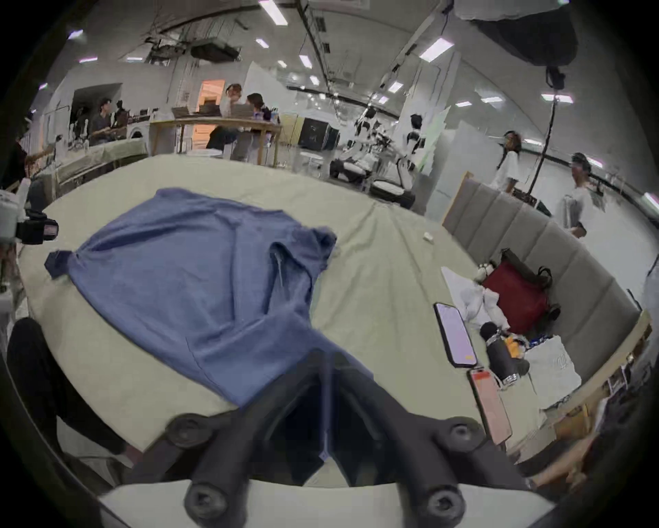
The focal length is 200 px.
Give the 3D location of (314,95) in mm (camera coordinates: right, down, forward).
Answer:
(-629, -6854, 5976)

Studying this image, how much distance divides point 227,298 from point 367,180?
3.945 meters

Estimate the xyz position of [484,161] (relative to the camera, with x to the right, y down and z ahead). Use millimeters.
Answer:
(2407, -1596, 2140)

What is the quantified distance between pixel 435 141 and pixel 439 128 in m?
0.306

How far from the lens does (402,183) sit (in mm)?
2731

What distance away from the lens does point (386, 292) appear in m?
0.396

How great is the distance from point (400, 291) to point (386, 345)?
155 mm

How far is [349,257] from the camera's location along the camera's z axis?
46.3 centimetres

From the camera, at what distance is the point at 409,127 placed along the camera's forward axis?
2.315 m

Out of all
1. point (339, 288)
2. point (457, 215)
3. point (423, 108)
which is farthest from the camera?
point (423, 108)

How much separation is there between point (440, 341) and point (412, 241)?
1.405ft

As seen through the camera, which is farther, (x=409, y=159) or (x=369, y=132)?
(x=369, y=132)

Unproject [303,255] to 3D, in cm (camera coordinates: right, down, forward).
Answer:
(-5.0, -1.6, 36.9)

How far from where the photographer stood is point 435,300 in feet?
1.372

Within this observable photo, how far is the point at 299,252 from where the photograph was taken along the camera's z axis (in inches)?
14.57

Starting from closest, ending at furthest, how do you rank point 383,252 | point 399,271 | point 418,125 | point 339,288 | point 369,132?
point 339,288, point 399,271, point 383,252, point 418,125, point 369,132

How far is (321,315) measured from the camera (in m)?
0.304

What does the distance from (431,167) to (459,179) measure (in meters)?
0.644

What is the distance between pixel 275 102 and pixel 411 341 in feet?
30.218

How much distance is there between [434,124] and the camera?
2702mm

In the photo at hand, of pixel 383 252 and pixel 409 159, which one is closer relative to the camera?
pixel 383 252

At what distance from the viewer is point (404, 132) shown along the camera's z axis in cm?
230.4

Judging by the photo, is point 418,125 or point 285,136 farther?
point 285,136
